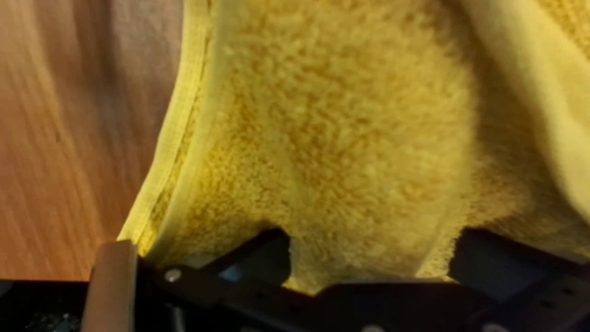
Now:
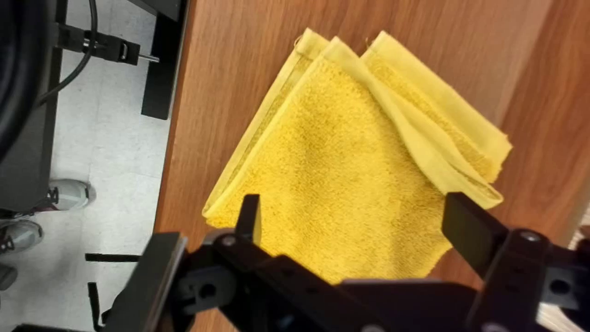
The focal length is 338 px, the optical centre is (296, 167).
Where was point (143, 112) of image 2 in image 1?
out of view
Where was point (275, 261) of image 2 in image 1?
on the gripper
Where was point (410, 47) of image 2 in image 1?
out of view
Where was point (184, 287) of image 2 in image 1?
on the gripper
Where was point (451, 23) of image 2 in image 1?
out of view
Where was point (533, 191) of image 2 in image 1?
out of view
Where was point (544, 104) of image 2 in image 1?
out of view
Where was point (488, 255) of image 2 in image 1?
on the gripper
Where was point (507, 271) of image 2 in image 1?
on the gripper
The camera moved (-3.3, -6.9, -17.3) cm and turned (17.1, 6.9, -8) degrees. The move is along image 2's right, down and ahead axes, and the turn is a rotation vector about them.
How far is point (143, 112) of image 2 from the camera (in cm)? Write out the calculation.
In image 1: out of view, so can't triangulate
Depth by eye ≈ 93.0 cm
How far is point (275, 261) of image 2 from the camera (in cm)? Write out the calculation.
In image 1: it moves with the camera, so can't triangulate
Depth by eye ≈ 9.4 cm
